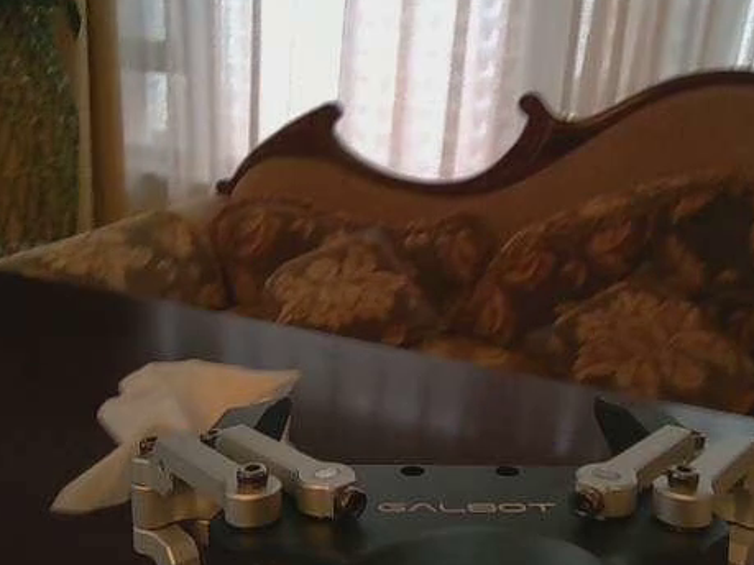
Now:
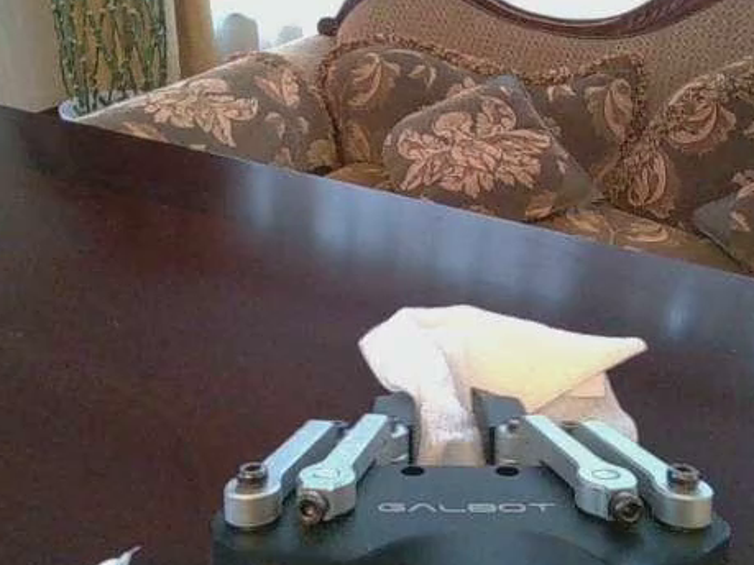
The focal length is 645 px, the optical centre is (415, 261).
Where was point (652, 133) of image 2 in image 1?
[491, 274]
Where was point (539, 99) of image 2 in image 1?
[399, 246]
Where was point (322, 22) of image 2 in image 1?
[221, 183]
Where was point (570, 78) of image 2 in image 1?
[426, 229]
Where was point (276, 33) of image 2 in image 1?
[185, 190]
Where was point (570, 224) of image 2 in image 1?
[422, 351]
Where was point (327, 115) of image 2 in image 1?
[217, 263]
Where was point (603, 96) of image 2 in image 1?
[451, 243]
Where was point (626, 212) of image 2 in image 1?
[474, 340]
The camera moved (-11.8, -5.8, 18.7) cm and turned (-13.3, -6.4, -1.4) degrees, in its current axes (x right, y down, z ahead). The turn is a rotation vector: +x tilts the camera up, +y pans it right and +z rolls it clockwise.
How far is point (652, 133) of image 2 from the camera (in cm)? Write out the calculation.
Match in image 1: (491, 274)
Lens distortion: small
Without the rotation = (491, 274) rotated by (13.3, 6.4, 1.4) degrees = (570, 124)
Disparity in x = 570 − 652 = -82 px
Pixels from centre = 570 − 415 = 155 px
Depth = (focal length × move right − pixels from centre × move ahead) ÷ disparity = (645 × (-11.8) − 155 × 18.7) ÷ (-82) = (-7611 − 2898.5) ÷ (-82) = -10509.5 ÷ (-82) = 128.2 cm
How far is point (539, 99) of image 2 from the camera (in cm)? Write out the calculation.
Match in image 1: (399, 246)
Lens distortion: small
Without the rotation = (399, 246) rotated by (13.3, 6.4, 1.4) degrees = (474, 93)
Disparity in x = 474 − 539 = -65 px
Pixels from centre = 474 − 415 = 59 px
Depth = (focal length × move right − pixels from centre × move ahead) ÷ disparity = (645 × (-11.8) − 59 × 18.7) ÷ (-65) = (-7611 − 1103.3) ÷ (-65) = -8714.3 ÷ (-65) = 134.1 cm
